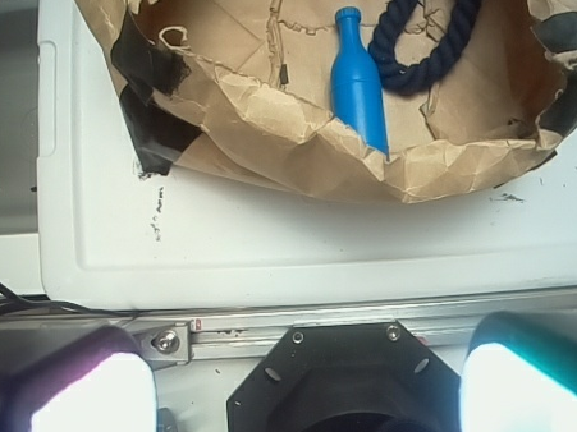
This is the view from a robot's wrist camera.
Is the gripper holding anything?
No, the gripper isn't holding anything.
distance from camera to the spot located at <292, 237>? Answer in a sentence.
I'd say 29.0cm.
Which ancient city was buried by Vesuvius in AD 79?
Pompeii was buried when Vesuvius erupted in AD 79.
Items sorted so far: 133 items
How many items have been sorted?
So far, 133 items have been sorted.
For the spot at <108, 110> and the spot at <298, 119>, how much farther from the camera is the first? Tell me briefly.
by 11.5cm
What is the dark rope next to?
The dark rope is next to a blue bottle-shaped object.
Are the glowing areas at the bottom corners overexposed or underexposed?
Overexposed
